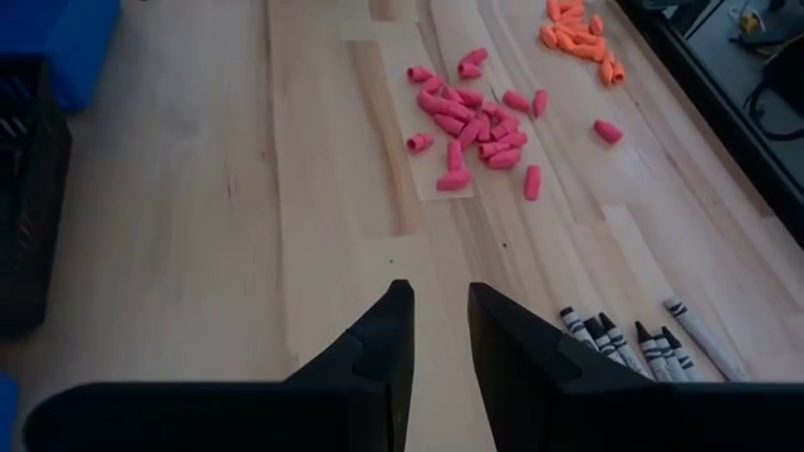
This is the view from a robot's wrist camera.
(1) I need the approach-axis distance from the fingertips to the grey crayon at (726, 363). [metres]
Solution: 0.109
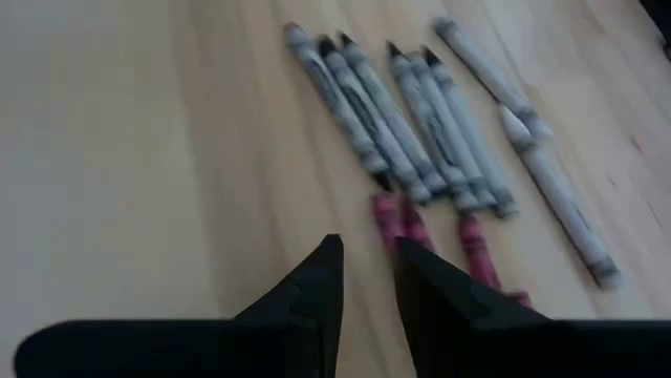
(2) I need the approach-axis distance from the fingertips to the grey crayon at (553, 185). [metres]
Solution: 0.045
